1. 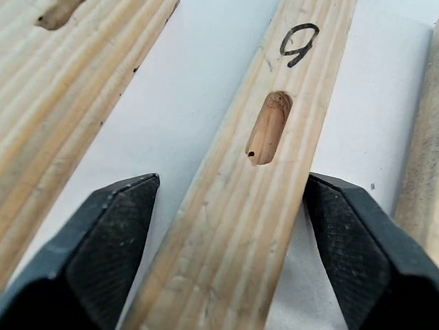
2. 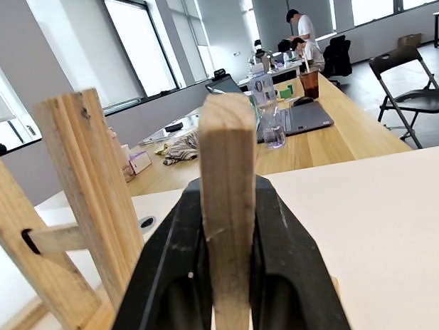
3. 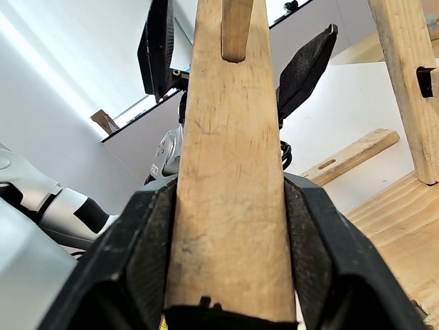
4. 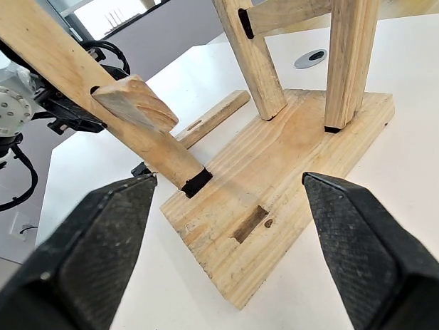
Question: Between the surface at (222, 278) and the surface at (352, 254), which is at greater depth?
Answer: the surface at (222, 278)

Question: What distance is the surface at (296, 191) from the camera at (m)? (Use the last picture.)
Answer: 0.181 m

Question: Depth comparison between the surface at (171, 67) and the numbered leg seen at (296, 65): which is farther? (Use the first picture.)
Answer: the surface at (171, 67)

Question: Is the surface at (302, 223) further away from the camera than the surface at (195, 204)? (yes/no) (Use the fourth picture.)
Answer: no

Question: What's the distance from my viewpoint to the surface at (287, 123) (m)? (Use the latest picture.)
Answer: 0.253 m

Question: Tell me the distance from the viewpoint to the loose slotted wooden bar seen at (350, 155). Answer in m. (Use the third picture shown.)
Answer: 0.342 m

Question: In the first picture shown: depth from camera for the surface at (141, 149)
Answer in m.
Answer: 0.109 m

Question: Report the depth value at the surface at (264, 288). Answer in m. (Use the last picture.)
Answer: 0.157 m

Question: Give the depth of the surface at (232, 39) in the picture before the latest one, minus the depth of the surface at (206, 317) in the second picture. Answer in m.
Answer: 0.044 m

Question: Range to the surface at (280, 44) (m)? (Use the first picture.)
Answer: 0.108 m

